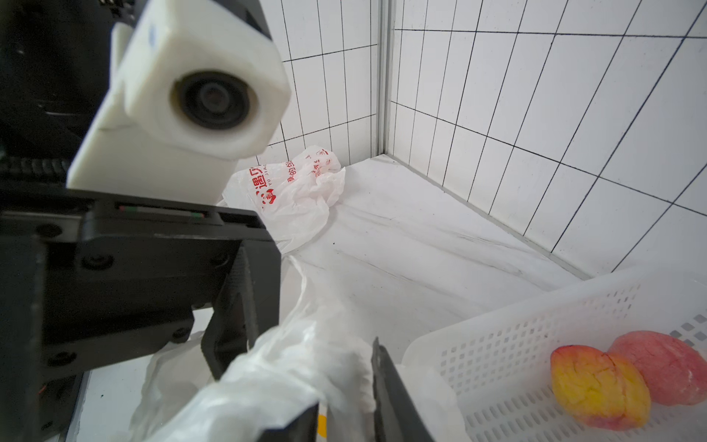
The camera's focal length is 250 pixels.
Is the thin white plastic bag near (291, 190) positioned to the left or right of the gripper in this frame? left
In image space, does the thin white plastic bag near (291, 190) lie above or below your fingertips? above
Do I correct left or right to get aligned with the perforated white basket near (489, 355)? right
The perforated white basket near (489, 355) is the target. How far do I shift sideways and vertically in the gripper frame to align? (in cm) 14.6 centimeters to the right / 13.5 centimeters down
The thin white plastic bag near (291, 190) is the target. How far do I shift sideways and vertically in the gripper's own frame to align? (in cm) 11.2 centimeters to the left / 9.0 centimeters down
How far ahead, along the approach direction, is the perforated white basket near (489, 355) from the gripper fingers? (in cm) 10.4 centimeters
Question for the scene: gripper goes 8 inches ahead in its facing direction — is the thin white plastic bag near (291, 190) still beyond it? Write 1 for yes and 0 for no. 1
